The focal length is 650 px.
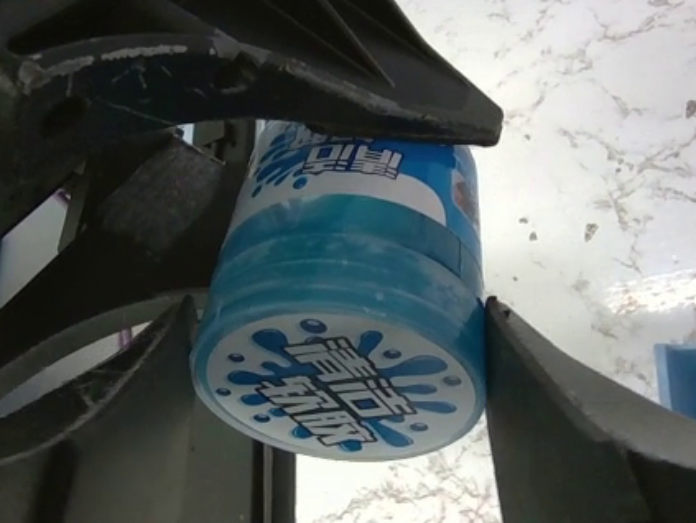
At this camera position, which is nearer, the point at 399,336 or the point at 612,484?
the point at 612,484

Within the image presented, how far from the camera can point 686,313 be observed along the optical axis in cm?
32.5

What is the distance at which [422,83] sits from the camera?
0.501ft

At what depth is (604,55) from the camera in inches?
15.04

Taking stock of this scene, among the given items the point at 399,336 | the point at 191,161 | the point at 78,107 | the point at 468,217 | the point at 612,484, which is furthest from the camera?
the point at 191,161

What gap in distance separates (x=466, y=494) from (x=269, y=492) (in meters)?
0.15

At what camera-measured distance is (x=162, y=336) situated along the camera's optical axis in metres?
0.12

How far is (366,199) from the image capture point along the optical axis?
0.435 feet

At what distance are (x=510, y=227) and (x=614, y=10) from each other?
148 millimetres

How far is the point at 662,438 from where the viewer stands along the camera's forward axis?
7.5 cm

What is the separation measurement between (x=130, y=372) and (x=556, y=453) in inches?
2.57

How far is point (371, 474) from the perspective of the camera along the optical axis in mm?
413

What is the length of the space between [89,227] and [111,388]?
96 millimetres

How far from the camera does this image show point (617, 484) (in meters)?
0.07

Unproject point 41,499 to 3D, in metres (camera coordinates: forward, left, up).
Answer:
(0.068, 0.032, -0.025)

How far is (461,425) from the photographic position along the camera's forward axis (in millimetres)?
136

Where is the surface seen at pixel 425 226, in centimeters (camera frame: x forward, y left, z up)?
(13.2, -1.6, 0.7)

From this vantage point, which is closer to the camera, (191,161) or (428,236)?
(428,236)

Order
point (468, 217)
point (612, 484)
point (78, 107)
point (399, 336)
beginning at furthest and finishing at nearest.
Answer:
point (468, 217) → point (399, 336) → point (78, 107) → point (612, 484)

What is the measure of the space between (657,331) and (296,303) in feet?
0.90

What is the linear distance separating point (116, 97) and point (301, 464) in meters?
0.39

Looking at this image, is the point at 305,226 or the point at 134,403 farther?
the point at 305,226

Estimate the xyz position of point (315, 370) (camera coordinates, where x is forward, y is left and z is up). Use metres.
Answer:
(0.128, 0.006, -0.021)
